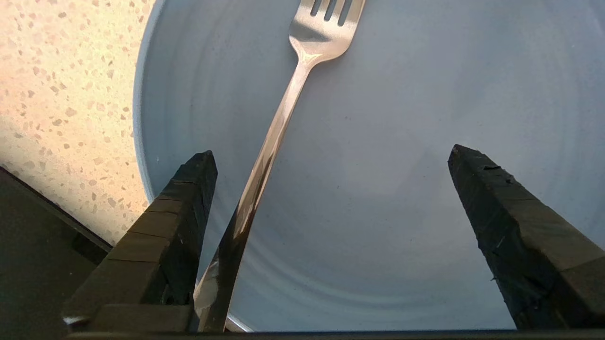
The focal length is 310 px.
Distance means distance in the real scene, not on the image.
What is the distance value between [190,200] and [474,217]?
0.290 ft

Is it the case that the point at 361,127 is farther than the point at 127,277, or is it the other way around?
the point at 361,127

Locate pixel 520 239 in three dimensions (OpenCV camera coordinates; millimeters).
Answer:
(53, 16, 74)

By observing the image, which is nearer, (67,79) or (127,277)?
(127,277)

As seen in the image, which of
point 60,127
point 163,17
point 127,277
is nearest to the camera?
point 127,277

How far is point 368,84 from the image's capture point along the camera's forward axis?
0.433 ft

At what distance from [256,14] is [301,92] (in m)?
0.04

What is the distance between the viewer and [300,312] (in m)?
0.13

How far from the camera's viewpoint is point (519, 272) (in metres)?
0.08

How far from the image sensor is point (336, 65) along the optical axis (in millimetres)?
130

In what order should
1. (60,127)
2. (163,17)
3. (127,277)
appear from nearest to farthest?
(127,277) → (163,17) → (60,127)

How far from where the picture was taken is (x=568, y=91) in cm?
13.0

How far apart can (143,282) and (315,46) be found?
106 millimetres

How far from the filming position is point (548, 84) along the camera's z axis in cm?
13.1

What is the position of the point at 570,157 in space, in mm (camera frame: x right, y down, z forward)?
(116, -7, 132)

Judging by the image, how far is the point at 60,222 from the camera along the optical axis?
0.14 m

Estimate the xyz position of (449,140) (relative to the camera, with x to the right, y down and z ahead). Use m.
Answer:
(0.065, -0.015, 0.135)

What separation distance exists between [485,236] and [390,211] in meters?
0.05

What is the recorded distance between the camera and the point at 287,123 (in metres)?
0.12

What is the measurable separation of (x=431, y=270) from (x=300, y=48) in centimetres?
11.4

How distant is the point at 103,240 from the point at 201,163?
0.07 metres

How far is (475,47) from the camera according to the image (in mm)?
131

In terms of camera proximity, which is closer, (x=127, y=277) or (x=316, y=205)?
(x=127, y=277)
